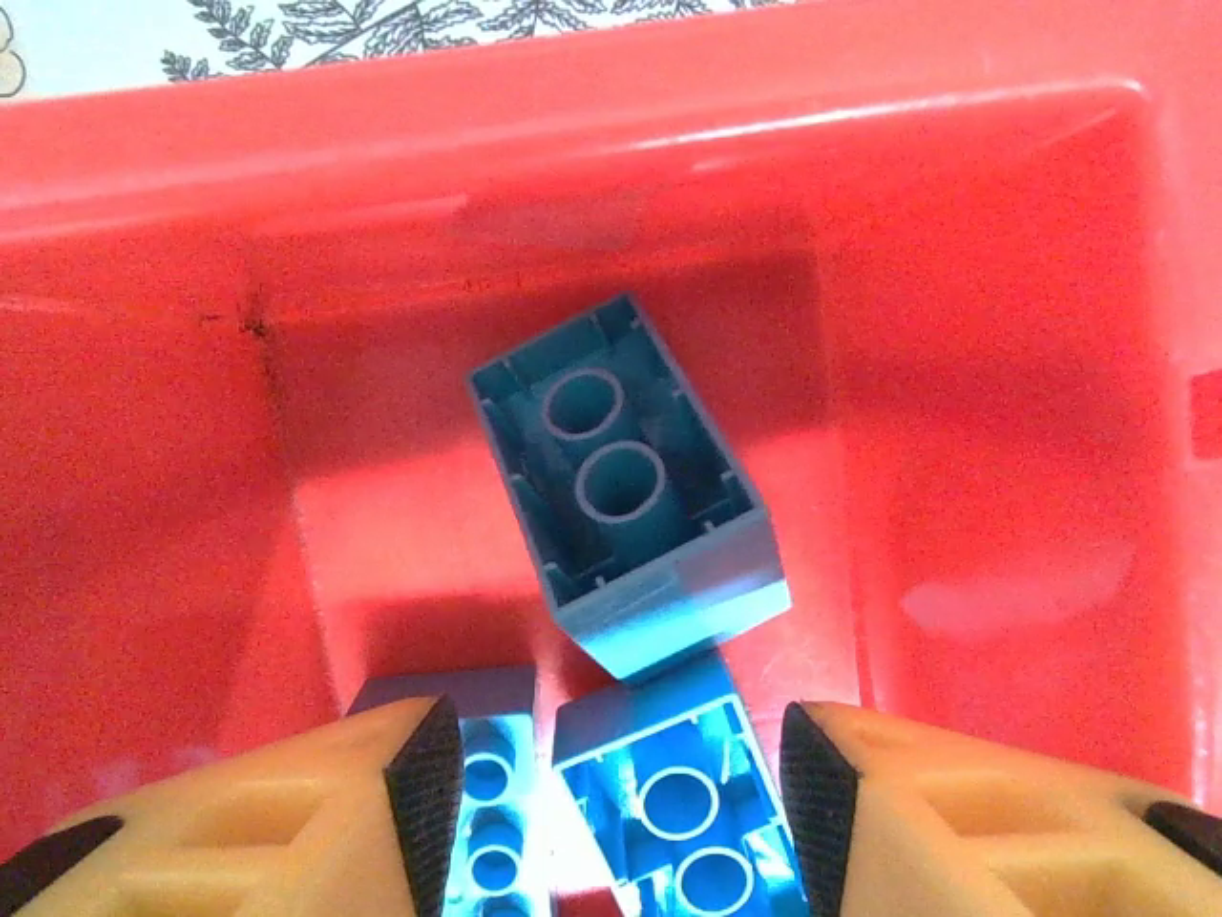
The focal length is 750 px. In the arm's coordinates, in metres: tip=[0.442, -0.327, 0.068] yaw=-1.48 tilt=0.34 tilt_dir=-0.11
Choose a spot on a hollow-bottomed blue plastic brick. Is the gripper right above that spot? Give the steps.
Hollow-bottomed blue plastic brick: pixel (499, 860)
Spot straight below the gripper: (621, 670)
Offset right in the picture ≈ -0.021 m
Offset up in the picture ≈ -0.035 m
Picture right, in the arm's axes = (cos(yaw), sin(yaw)) = (cos(-1.48), sin(-1.48)) = (0.091, -0.996)
Picture up, in the arm's axes = (-sin(yaw), cos(yaw)) = (0.996, 0.091)
Move = offset right · picture right + offset up · picture up = -0.021 · (0.091, -0.996) + (-0.035) · (0.996, 0.091) = (-0.037, 0.018) m
New position = tip + move = (0.442, -0.327) + (-0.037, 0.018) = (0.405, -0.309) m
Distance to move = √((-0.037)² + 0.018²) = 0.041 m
Lined up (within 0.02 m)? 0.041 ≥ 0.02, so no
